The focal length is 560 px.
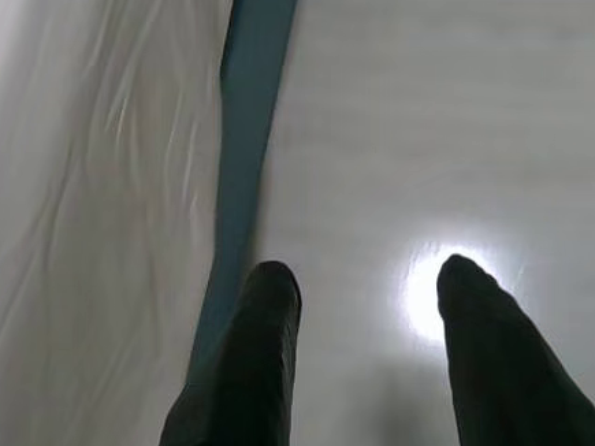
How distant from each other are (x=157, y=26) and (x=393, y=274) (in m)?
0.44

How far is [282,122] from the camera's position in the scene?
79.7 cm

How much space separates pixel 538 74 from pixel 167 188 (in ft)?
1.94

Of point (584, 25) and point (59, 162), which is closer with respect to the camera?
point (59, 162)

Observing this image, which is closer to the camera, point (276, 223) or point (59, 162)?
point (59, 162)

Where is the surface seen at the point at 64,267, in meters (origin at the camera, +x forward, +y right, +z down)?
(0.325, -0.133, 0.025)

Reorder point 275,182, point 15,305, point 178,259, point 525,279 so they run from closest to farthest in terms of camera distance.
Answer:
1. point 15,305
2. point 178,259
3. point 525,279
4. point 275,182

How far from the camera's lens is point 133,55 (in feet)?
1.19

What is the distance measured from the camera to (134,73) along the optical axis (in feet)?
1.20

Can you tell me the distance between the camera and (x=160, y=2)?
0.38m

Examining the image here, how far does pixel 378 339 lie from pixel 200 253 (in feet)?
1.03

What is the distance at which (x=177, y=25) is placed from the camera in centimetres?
40.4

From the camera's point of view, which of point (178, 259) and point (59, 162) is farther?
point (178, 259)

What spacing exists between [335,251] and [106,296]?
1.380 ft

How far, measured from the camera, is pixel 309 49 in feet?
2.64

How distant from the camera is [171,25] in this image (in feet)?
1.30

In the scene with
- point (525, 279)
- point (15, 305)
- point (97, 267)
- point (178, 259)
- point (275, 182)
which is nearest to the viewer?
point (15, 305)

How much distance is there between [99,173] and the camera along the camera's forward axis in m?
0.34

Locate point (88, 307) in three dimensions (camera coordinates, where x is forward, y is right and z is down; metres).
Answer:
(0.344, -0.127, 0.051)

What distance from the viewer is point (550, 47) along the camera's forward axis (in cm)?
76.8

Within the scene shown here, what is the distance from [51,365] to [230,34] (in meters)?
0.33

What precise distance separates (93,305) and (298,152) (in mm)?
478

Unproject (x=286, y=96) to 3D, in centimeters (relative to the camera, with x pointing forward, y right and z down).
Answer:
(80.2, -1.6, -18.3)
